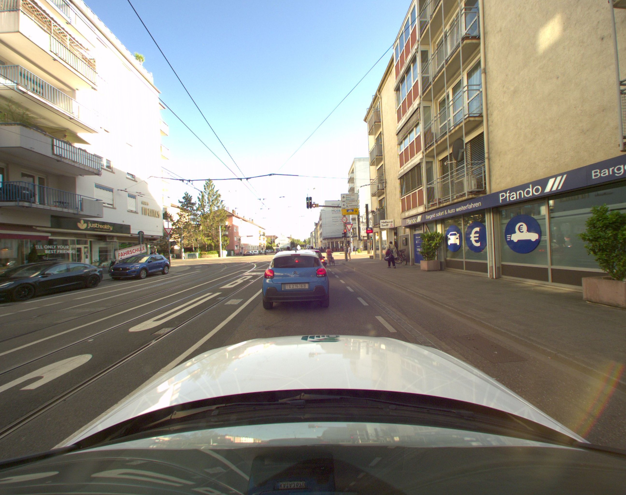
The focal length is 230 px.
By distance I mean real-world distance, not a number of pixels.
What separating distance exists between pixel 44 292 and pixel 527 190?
17940 millimetres

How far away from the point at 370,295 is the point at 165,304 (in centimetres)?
619

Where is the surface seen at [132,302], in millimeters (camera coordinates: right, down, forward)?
(-5785, 1743, 7341)

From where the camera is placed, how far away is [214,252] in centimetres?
5931

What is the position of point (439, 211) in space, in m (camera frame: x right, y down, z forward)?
(5.55, -1.53, 10.61)

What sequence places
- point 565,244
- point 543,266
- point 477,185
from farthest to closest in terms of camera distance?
1. point 477,185
2. point 543,266
3. point 565,244

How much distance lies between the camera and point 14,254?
1257 centimetres

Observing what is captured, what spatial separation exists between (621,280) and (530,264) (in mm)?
2812

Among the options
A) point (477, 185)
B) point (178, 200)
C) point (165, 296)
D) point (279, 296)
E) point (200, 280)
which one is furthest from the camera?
point (178, 200)

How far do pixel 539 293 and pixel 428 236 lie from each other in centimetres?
590

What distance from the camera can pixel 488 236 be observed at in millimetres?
8323

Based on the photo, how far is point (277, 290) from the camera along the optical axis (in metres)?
5.59

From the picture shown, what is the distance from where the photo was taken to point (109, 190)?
708 inches

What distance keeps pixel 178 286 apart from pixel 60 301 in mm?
3624

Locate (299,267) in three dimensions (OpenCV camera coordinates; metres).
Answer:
(-0.44, 0.52, 5.75)

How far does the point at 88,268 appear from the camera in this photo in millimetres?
11833

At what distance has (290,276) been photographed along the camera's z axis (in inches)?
224

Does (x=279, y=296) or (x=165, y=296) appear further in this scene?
(x=165, y=296)

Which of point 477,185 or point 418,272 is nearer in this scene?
point 477,185

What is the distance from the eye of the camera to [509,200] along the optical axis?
23.0 ft

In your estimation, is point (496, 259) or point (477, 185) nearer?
point (496, 259)

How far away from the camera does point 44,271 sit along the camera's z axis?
36.0 feet

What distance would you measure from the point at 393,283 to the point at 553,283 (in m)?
4.31
